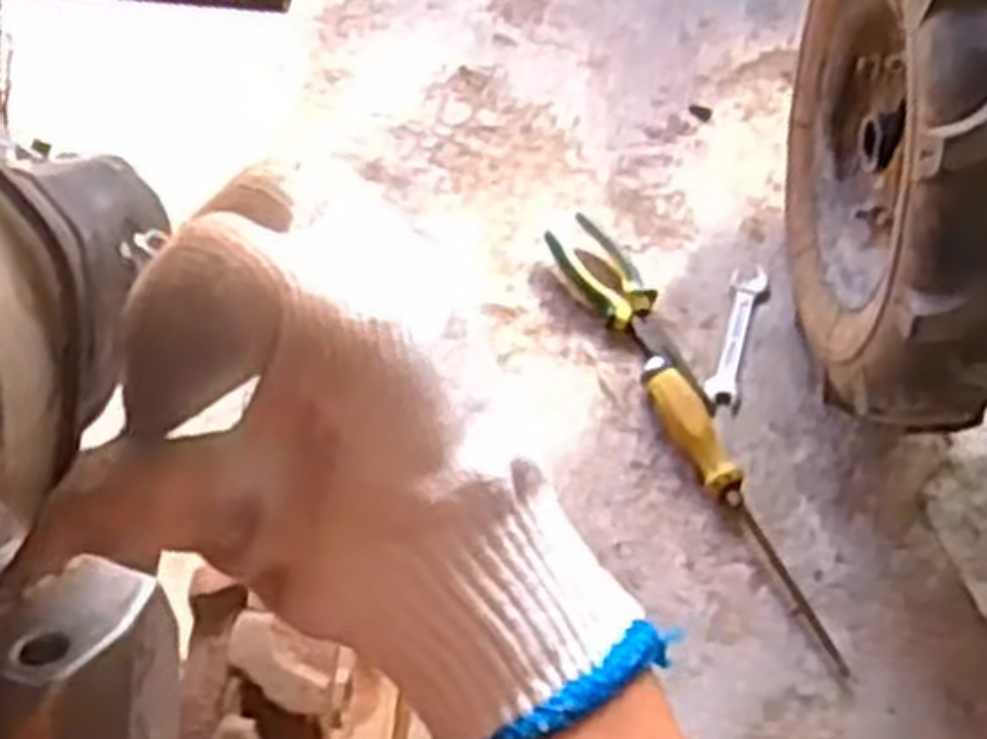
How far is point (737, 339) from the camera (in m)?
1.274
